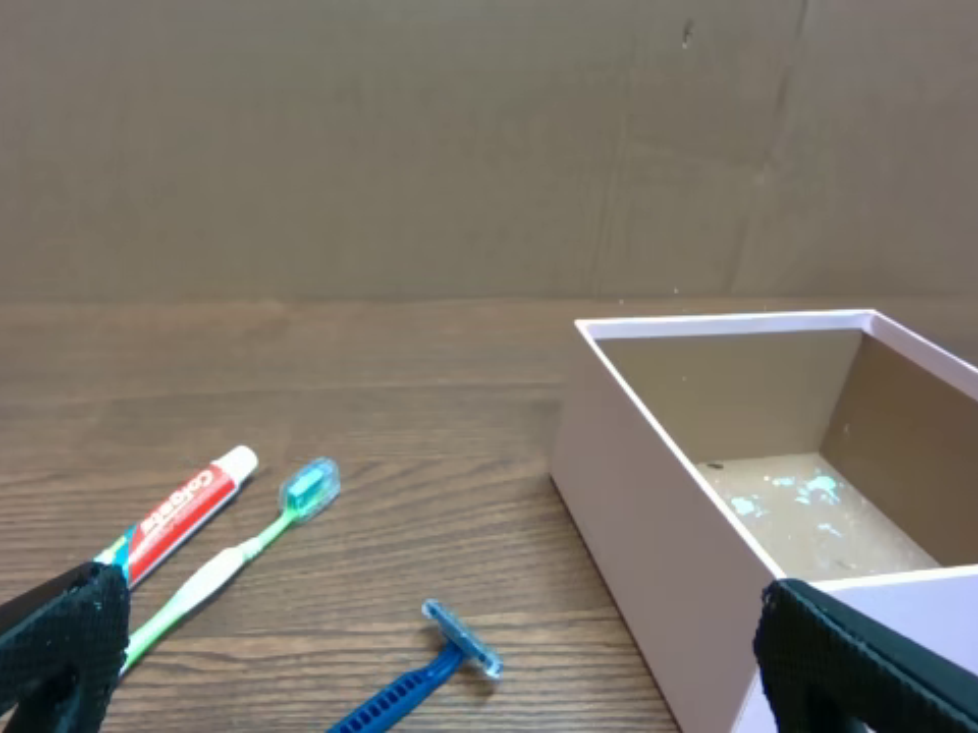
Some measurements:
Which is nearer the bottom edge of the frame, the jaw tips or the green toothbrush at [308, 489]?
the jaw tips

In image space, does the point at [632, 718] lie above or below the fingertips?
below

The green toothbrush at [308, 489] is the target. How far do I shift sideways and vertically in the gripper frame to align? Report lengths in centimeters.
left by 7.0cm / down by 14.0cm

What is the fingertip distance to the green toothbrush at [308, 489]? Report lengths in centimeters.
approx. 26.6cm

